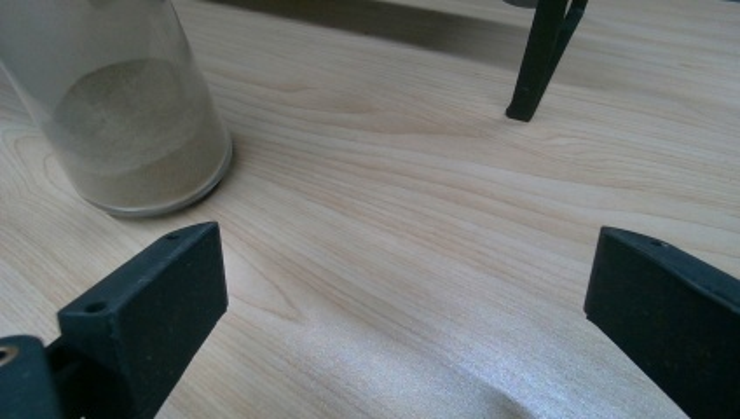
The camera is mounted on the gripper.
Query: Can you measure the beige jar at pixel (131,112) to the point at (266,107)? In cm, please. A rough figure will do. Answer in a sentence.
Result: A string stretched from the beige jar at pixel (131,112) to the point at (266,107) would measure 8cm.
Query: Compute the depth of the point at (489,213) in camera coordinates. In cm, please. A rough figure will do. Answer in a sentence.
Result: From where the picture was taken, the point at (489,213) is about 14cm away.
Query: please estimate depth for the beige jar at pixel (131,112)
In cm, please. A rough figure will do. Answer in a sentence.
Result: Judging by eye, the beige jar at pixel (131,112) is 11cm from the camera.
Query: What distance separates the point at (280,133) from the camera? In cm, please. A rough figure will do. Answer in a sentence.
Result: The distance between the lens and the point at (280,133) is 17cm.
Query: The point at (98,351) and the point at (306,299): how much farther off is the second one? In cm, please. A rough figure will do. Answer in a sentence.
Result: Relative to the camera, the point at (306,299) is deeper than the point at (98,351) by 6cm.
